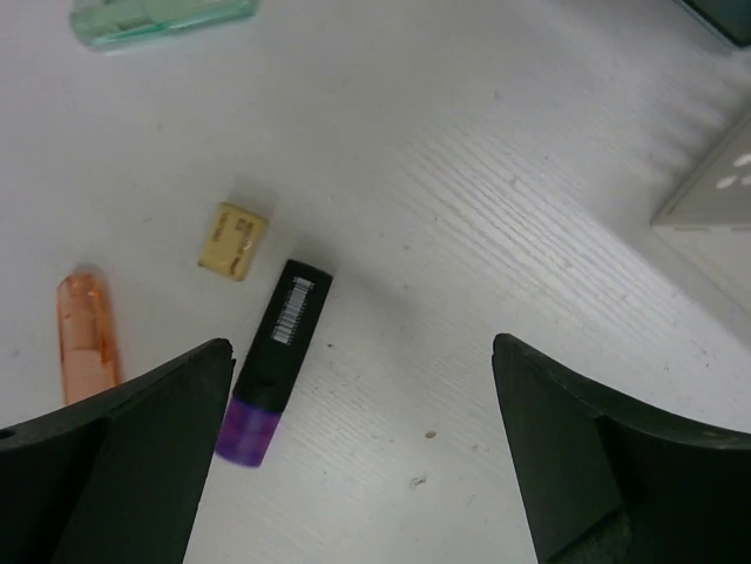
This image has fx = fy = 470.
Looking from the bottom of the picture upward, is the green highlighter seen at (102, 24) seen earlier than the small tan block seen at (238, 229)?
no

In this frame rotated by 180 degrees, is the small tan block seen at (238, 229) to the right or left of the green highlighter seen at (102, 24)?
left

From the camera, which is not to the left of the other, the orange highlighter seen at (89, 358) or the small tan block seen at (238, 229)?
the small tan block

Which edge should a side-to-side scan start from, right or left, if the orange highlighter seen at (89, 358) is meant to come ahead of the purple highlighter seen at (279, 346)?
left

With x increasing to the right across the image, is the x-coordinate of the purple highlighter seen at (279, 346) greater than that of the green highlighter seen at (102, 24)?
yes

